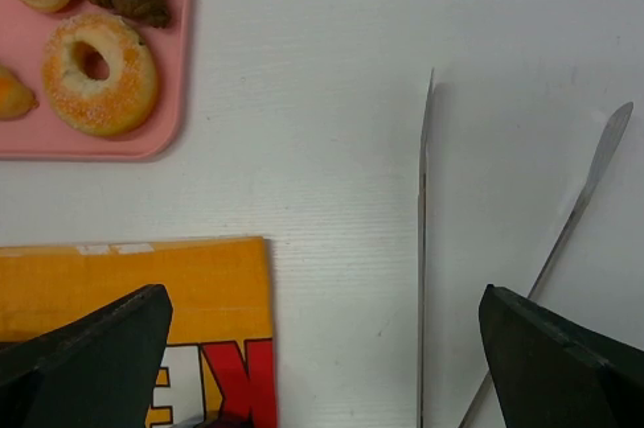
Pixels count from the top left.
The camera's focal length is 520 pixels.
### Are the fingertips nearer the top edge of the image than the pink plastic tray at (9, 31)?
no

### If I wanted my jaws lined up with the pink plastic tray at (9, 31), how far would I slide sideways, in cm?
26 cm left

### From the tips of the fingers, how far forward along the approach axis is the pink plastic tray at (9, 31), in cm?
~31 cm

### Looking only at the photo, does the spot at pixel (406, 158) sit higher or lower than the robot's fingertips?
higher

